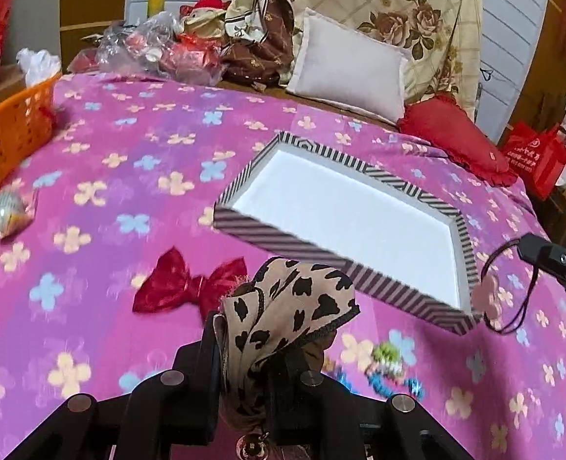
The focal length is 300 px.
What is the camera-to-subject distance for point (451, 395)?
240mm

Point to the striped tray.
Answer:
(345,263)

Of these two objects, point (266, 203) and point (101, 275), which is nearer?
point (101, 275)

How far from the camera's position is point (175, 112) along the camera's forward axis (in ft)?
1.751

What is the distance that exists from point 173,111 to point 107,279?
1.342ft

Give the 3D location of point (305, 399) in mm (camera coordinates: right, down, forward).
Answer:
(7, 45, 72)

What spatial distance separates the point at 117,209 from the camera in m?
0.312

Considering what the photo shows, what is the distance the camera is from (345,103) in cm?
89.2

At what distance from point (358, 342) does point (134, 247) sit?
24.1 centimetres

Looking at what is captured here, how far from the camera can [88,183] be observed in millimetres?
313

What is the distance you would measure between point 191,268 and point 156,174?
0.515 feet

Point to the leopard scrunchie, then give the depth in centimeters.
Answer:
(287, 312), 9.2 centimeters

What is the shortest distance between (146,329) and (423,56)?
4.008 ft

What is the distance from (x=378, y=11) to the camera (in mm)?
843

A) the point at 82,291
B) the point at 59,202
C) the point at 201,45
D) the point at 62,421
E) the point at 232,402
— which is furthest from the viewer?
the point at 201,45

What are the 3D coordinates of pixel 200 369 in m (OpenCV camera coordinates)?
(-0.023, 0.041, 0.079)

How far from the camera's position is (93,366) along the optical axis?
0.603 ft

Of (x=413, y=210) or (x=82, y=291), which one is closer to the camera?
(x=82, y=291)

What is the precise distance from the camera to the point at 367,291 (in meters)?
0.306
